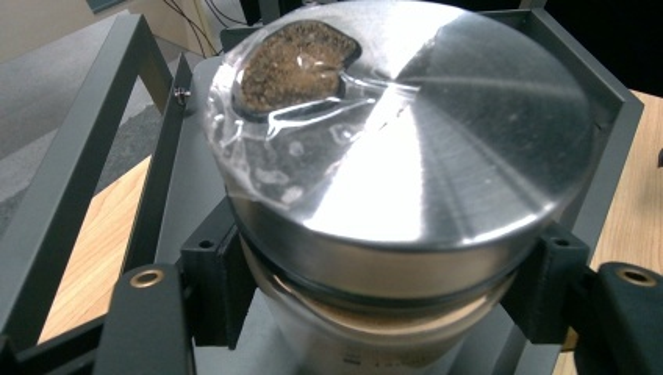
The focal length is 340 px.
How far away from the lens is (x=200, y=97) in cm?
24.2

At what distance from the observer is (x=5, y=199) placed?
112.9 centimetres

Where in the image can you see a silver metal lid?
(471, 149)

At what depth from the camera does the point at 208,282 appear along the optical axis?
7.0 cm

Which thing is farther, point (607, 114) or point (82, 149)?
point (607, 114)

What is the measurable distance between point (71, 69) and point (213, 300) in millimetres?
2026

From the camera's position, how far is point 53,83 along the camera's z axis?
5.006 ft

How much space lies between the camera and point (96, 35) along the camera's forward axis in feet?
5.802

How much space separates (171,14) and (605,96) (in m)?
1.610

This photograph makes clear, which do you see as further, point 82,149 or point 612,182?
point 612,182

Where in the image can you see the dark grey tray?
(85, 149)

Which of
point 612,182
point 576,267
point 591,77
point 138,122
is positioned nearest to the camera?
point 576,267

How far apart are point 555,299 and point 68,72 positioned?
6.760 ft

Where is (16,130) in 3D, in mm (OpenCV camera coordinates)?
(-1253, -229, 1340)

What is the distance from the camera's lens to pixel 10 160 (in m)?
1.247

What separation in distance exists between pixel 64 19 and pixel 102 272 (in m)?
1.247

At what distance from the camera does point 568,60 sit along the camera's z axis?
10.17 inches

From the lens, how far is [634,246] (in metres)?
0.280

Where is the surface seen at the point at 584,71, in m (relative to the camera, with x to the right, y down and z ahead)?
(0.183, -0.085, 0.245)
